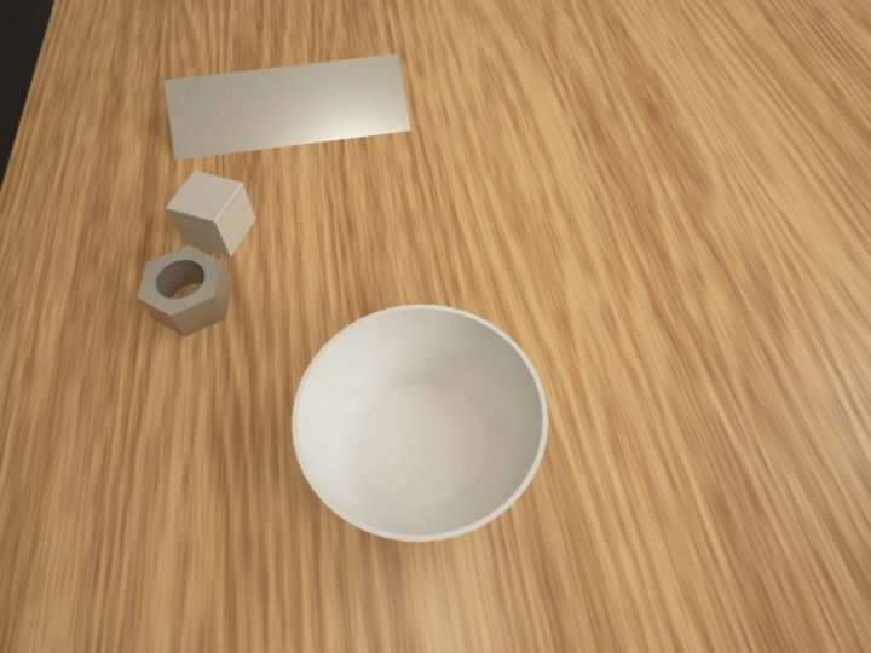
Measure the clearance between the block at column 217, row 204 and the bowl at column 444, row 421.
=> 10.3 cm
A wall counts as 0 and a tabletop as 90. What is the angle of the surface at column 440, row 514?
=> 35°
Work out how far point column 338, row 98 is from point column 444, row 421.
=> 23.1 cm
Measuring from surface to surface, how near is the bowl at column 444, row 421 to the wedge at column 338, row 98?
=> 16.6 cm
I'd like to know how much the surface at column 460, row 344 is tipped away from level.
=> 60°
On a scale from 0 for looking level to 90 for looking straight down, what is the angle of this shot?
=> 58°
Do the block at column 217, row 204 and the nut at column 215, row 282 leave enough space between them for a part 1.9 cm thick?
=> no
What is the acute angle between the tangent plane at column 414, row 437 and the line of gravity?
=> 90°
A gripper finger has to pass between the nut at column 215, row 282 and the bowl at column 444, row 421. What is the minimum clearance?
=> 7.5 cm
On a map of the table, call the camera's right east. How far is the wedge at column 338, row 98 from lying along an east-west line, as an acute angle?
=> 11°
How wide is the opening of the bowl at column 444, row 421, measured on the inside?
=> 10.0 cm
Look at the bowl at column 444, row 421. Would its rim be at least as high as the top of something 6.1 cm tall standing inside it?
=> no
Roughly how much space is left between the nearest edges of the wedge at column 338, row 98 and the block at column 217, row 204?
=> 4.4 cm
